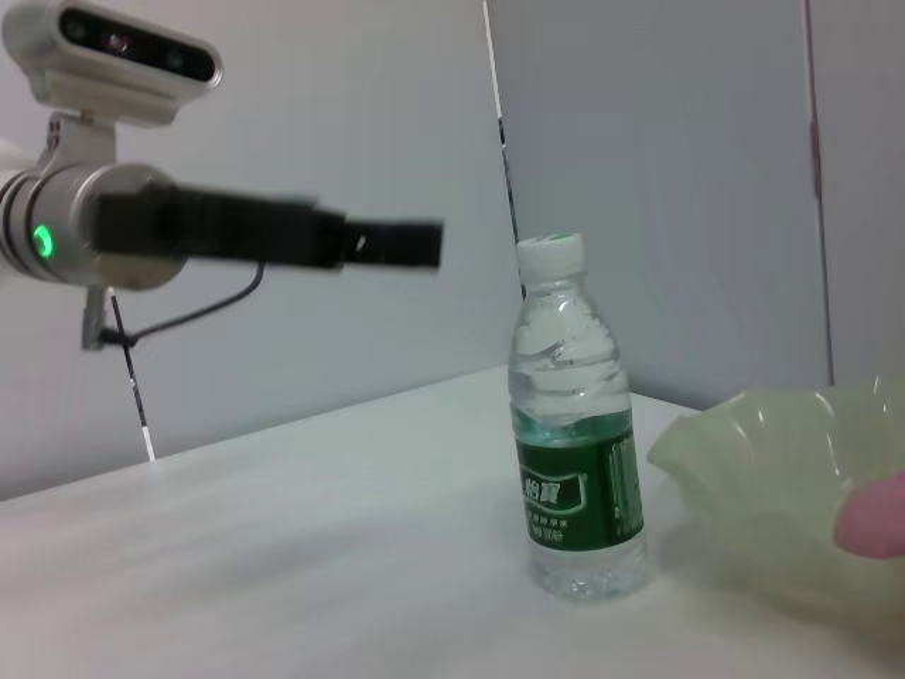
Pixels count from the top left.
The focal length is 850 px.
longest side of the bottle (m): 0.179
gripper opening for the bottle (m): 0.058
